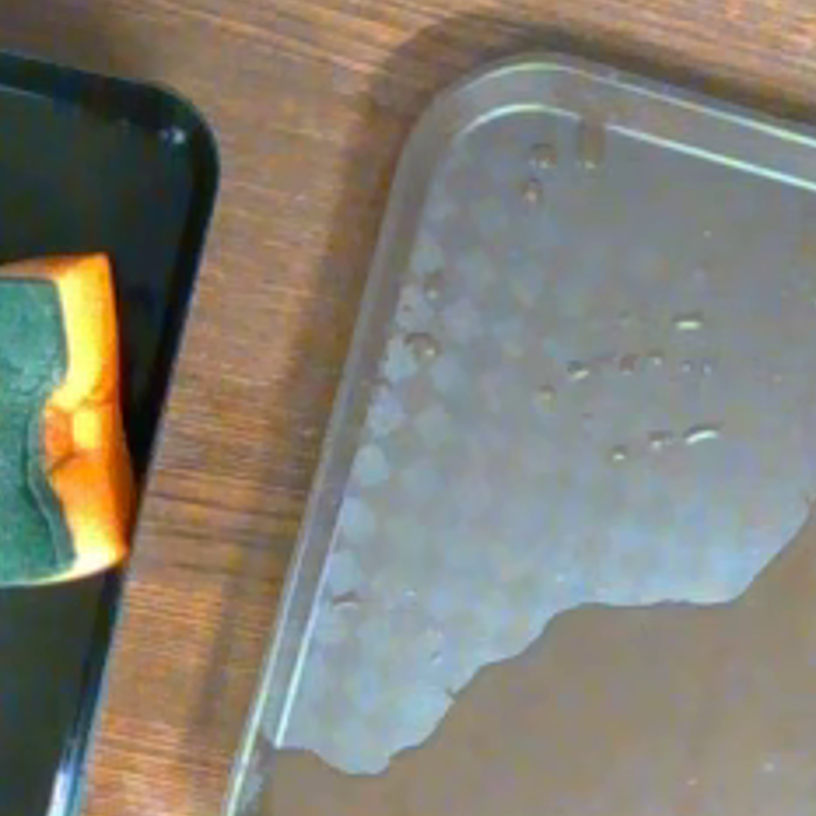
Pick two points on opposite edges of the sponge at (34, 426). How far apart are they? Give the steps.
Actual size: about 9.0 cm
Edges: (5, 269), (63, 579)
Apparent size = sqrt((63 - 5)^2 + (579 - 269)^2) = 315 px
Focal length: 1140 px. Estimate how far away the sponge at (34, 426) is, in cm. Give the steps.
Depth = focal length * actual size / apparent size = 1140 * 9.0 / 315 = 32.6 cm
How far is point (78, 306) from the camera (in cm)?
32.4
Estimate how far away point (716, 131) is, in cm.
37.7
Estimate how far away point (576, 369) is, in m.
0.376
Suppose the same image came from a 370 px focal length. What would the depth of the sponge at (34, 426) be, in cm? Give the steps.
Depth = focal length * actual size / apparent size = 370 * 9.0 / 315 = 10.6 cm
